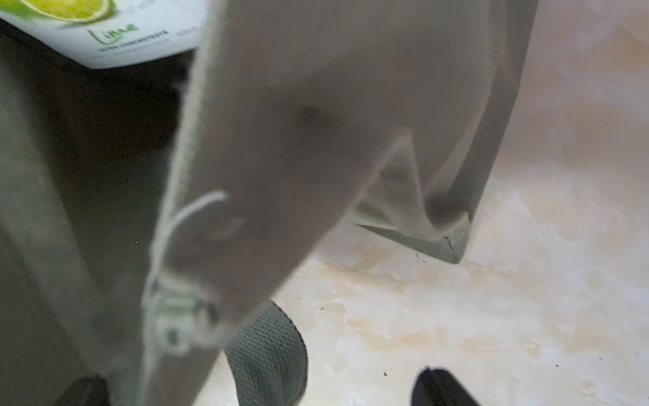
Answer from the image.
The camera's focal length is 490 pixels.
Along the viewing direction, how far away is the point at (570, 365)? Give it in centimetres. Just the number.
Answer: 29.7
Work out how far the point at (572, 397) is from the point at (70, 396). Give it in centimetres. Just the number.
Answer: 27.8
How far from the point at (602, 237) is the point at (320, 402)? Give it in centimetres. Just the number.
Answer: 18.8
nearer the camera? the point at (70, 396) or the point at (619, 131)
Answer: point at (70, 396)
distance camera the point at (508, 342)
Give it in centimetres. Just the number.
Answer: 30.4
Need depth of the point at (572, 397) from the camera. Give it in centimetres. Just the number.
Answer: 29.5
